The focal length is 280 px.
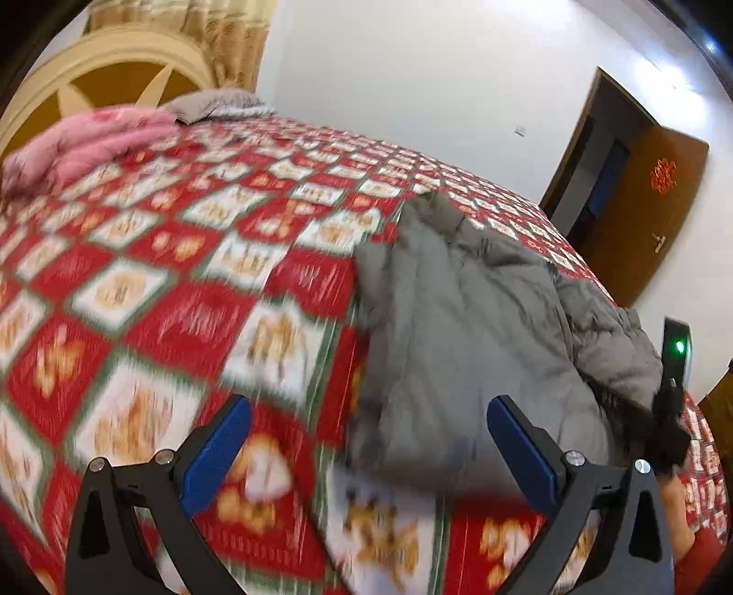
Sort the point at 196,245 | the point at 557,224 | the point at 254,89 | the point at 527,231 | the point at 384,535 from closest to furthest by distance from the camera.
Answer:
the point at 384,535 → the point at 196,245 → the point at 527,231 → the point at 254,89 → the point at 557,224

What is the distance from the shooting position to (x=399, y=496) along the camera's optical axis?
13.0 cm

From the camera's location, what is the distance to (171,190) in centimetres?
32.8

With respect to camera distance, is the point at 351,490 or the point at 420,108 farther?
the point at 420,108

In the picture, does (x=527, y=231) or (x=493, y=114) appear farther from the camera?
(x=493, y=114)

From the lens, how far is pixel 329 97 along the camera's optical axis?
1.80 meters

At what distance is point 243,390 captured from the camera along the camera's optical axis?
152 mm

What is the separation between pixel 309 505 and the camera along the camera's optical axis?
0.12 m

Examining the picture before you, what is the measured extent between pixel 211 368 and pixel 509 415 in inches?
6.50

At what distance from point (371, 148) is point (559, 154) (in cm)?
192.8

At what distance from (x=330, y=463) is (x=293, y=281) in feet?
0.52

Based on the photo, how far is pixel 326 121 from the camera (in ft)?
6.37

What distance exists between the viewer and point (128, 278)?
0.601ft

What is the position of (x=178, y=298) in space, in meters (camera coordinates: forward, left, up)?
(0.188, 0.153, 0.011)

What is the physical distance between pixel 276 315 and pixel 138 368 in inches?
4.43

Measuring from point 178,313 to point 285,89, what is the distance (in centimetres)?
257.1

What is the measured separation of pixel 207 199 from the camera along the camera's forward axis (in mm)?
326

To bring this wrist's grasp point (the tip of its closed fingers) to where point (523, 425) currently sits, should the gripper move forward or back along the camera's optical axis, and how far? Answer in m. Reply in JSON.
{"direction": "back", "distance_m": 0.050}

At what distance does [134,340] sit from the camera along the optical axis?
146mm

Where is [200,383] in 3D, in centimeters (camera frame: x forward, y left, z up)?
(14.6, 10.3, -4.3)

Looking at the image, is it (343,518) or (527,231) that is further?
(527,231)

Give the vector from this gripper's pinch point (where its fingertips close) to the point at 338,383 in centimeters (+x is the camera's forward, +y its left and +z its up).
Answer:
(4.8, 2.0, -1.1)

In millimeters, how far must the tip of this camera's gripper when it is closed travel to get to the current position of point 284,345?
81

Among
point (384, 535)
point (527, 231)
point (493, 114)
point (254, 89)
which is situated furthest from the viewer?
point (493, 114)

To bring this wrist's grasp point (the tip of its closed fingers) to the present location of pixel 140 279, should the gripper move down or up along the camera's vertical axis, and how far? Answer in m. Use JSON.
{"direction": "up", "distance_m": 0.065}

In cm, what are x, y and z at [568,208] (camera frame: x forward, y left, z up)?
(327.0, -303.2, 158.1)

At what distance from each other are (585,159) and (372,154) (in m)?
4.07
